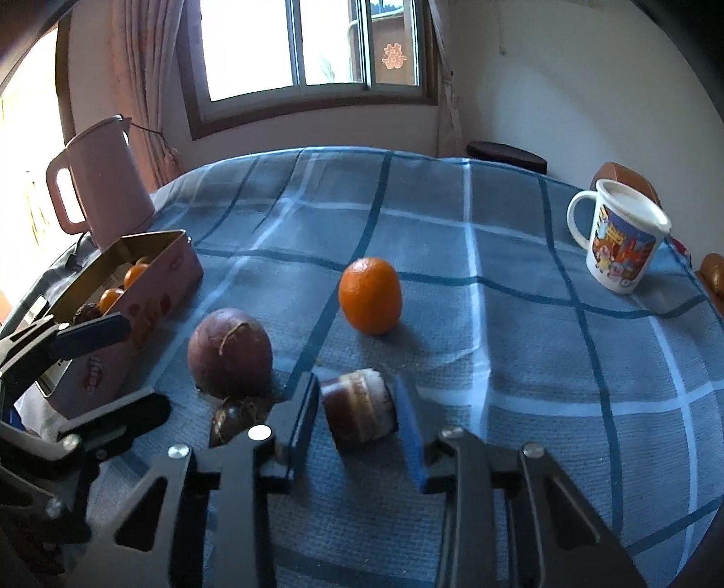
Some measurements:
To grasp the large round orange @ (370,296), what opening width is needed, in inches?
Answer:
1.5
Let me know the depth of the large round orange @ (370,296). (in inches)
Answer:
6.1
